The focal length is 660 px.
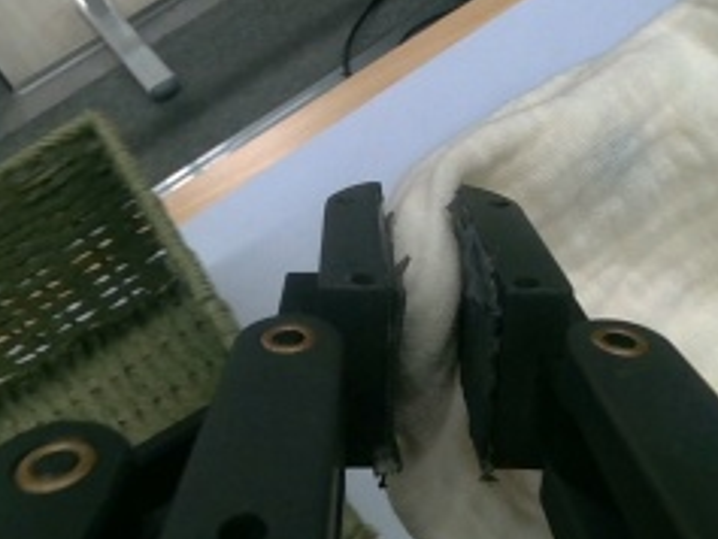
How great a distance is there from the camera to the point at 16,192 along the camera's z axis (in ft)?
0.852

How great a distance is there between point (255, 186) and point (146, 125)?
1.112 metres

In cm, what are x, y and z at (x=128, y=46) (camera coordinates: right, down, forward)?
(-51.7, -50.2, 147.7)

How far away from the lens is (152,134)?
1374 mm

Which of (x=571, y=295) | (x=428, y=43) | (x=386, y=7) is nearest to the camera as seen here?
(x=571, y=295)

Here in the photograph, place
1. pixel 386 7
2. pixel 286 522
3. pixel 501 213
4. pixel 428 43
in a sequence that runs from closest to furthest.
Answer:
pixel 286 522
pixel 501 213
pixel 428 43
pixel 386 7

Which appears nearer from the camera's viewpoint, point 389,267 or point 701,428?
point 701,428

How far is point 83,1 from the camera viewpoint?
5.126 ft

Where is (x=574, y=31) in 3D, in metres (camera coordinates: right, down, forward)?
(0.133, -0.147, 0.400)

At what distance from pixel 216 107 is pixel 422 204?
4.452 ft

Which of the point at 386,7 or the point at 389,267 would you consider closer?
the point at 389,267

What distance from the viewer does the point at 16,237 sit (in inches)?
10.82

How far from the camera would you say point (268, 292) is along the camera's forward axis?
0.341 metres

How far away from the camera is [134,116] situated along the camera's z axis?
4.625 feet

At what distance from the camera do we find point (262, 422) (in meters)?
0.064

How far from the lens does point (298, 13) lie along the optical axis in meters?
1.516

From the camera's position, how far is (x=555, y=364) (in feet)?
0.261

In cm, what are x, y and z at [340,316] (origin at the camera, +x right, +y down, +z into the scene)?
(-0.2, 0.6, 8.5)

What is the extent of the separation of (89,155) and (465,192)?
200 mm

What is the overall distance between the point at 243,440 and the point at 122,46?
1597 millimetres

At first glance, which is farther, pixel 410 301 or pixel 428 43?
pixel 428 43

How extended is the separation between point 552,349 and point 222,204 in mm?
315

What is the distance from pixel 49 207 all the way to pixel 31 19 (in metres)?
1.655
